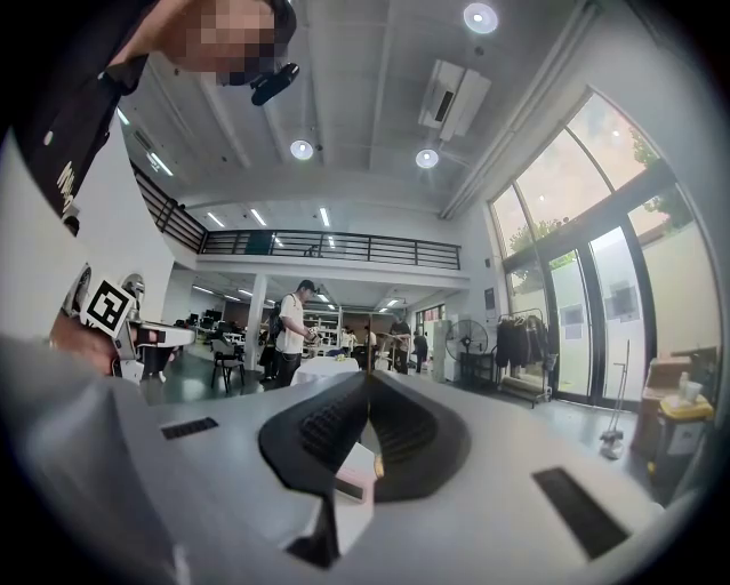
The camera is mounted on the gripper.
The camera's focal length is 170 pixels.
(1) Distance, the surface at column 215, row 218 to the surface at column 490, row 176?
Solution: 33.9 ft
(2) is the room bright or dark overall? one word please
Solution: bright
(3) Would you say the surface at column 432, row 271 is behind the surface at column 237, row 216, depth-wise, from the camera's view? (Y/N)
Solution: N
(4) I want the depth gap: how far behind the standing fan @ column 465, row 343 is the surface at column 359, row 353?
Solution: 2.9 ft
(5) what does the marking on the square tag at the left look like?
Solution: it's a blocky black and white pattern, like a fiducial marker.
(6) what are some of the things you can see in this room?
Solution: people, a fan, a clothes rack, chairs, glass doors
